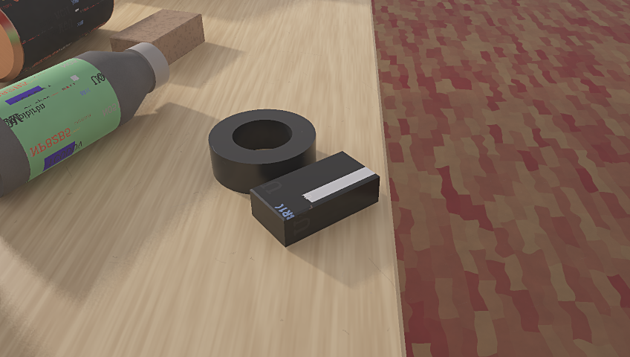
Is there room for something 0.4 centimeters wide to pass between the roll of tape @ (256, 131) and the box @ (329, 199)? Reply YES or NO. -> YES
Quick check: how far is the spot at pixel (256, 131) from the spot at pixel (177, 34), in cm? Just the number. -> 15.3
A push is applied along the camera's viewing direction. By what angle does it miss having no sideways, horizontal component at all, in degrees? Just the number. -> 55
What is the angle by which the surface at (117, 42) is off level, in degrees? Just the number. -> 89
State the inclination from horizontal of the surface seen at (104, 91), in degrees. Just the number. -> 63
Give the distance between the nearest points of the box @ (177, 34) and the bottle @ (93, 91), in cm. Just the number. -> 3.0
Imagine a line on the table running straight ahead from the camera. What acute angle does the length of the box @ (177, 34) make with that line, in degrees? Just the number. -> 22
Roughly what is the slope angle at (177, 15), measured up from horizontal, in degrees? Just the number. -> 0
